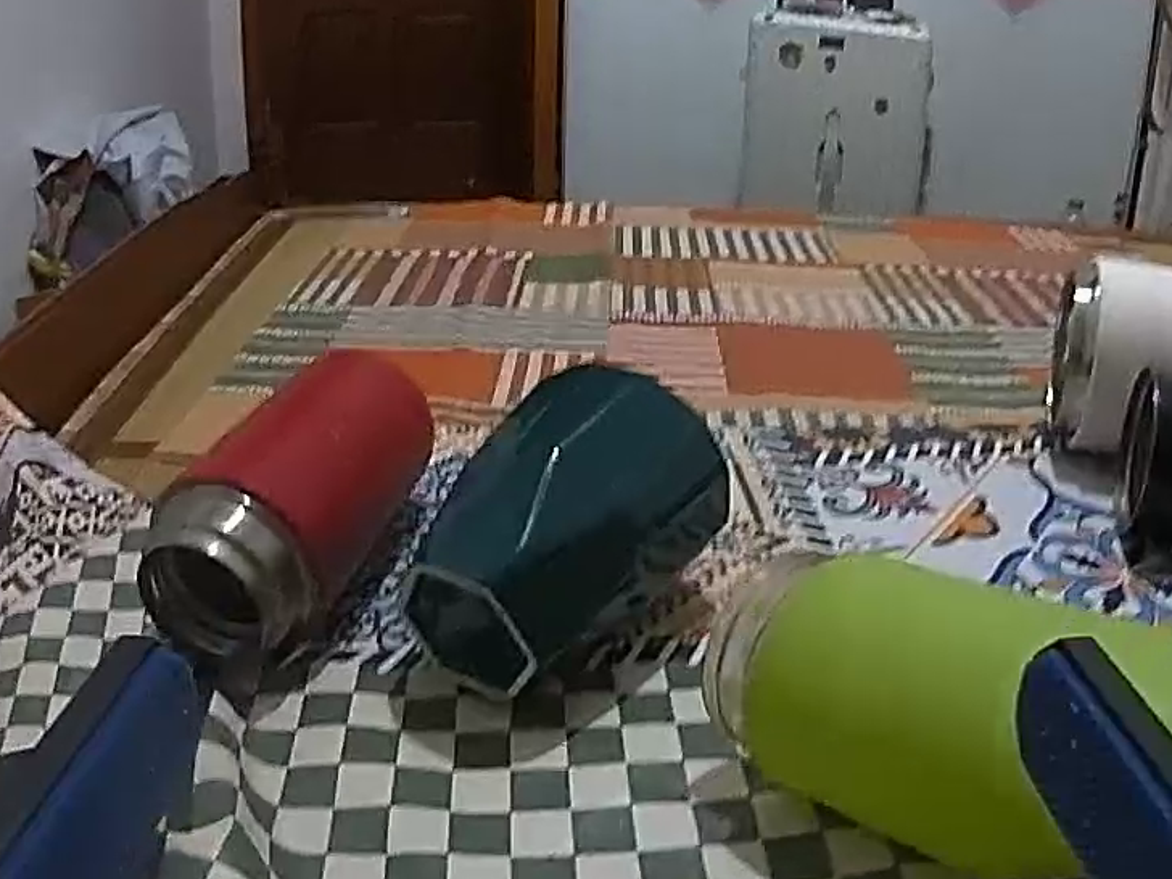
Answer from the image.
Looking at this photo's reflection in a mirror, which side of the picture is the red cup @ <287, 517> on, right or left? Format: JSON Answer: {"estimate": "right"}
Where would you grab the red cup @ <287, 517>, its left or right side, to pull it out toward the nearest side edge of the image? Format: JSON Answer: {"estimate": "left"}
